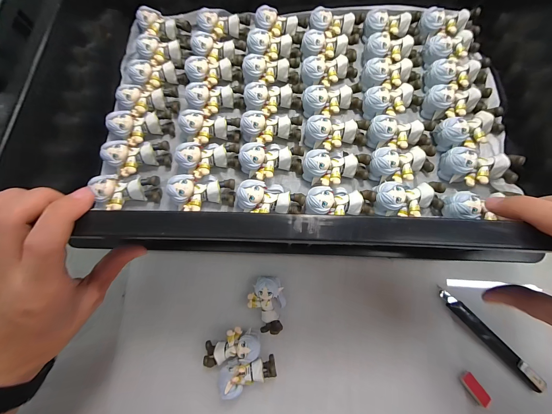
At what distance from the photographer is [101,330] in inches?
11.40

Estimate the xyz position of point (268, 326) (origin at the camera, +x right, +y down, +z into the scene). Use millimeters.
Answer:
(-9, 140, 277)

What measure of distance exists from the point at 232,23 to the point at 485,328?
0.467 meters

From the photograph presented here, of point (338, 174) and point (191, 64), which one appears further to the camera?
point (191, 64)

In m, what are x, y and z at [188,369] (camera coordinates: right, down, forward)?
(-0.108, 0.202, 0.292)

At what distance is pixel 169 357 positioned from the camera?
0.297 metres

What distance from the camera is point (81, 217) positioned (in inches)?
5.66

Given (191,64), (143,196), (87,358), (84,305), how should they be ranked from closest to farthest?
(84,305)
(143,196)
(191,64)
(87,358)

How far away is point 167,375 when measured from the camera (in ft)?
0.952

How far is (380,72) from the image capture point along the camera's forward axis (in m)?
0.248

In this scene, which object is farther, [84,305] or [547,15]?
[547,15]

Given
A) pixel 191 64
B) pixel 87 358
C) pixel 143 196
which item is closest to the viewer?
pixel 143 196

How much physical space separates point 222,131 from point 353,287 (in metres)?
0.248

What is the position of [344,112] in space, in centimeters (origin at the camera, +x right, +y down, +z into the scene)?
(7.7, -10.6, 26.3)

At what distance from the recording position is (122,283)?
305mm

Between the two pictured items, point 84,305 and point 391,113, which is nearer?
point 84,305

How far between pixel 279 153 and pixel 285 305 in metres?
0.188

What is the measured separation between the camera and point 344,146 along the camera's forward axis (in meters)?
0.251

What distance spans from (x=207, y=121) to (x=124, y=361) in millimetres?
304

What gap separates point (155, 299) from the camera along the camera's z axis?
1.016 feet

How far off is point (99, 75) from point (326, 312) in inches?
15.01

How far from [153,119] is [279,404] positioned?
343 millimetres

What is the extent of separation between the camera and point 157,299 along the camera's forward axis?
12.21 inches
